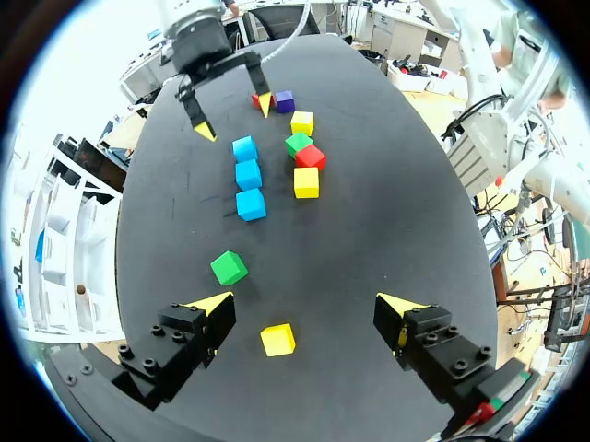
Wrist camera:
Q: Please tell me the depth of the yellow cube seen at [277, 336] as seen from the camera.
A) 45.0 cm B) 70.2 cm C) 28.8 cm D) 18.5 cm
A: D
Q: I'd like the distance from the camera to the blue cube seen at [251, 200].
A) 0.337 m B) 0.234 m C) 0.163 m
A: B
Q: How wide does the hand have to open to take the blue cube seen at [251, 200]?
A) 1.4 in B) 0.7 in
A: A
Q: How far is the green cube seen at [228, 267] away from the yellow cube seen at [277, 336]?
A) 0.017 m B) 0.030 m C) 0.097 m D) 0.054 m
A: C
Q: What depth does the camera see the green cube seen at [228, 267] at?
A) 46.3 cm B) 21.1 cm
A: B
